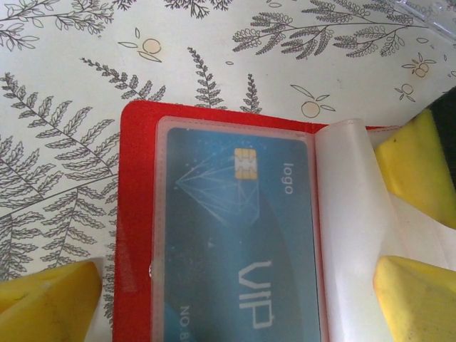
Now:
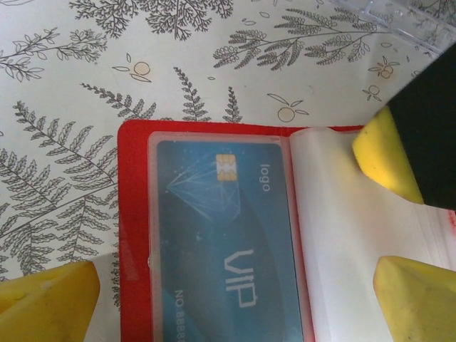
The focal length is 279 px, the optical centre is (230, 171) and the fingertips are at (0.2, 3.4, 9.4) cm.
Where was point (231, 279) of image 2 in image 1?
[246, 295]
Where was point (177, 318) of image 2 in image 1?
[181, 340]
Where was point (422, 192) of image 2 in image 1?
out of view
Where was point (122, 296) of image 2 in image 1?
[115, 310]
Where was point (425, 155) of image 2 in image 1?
out of view
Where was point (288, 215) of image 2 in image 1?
[312, 224]
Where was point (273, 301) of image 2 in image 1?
[291, 323]
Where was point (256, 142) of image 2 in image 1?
[280, 137]
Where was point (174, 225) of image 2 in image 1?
[180, 228]
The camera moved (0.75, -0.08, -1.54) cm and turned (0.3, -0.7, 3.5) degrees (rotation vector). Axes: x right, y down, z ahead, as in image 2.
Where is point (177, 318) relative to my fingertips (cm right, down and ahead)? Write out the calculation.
In image 1: (181, 340)
Lens distortion: small
Corrected for the turn = (181, 340) rotated by (-0.3, 0.7, -3.5) degrees = (195, 344)
Parallax in y = 344 − 318 = 26 px
Pixels from centre = 344 − 171 = 173 px
Depth = (focal length × move down − pixels from centre × move ahead) / parallax = (279 × (-0.08) − 173 × (-1.54)) / 26 = (-22.32 − (-266.42)) / 26 = 244.1 / 26 = 9.4 cm
Right of the camera = (x − centre x) × depth / focal length = (177 − 230) × 9.4 / 279 = -1.8 cm
Down from the camera = (y − centre y) × depth / focal length = (318 − 171) × 9.4 / 279 = 5.0 cm
From the fingertips = (right, down, depth) − fingertips = (-1.8, 5.0, 9.4) − (0.2, 3.4, 9.4) = (-2.0, 1.6, 0.0) cm
Is that point where the fingertips would close? maybe
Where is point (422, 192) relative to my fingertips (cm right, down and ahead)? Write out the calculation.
In image 1: out of view, so can't triangulate
Depth ≈ 8.9 cm
Right of the camera = (x − centre x) × depth / focal length = (422 − 230) × 8.9 / 279 = 6.1 cm
Down from the camera = (y − centre y) × depth / focal length = (192 − 171) × 8.9 / 279 = 0.7 cm
From the fingertips = (right, down, depth) − fingertips = (6.1, 0.7, 8.9) − (0.2, 3.4, 9.4) = (5.9, -2.7, -0.5) cm
Is that point where the fingertips would close? no
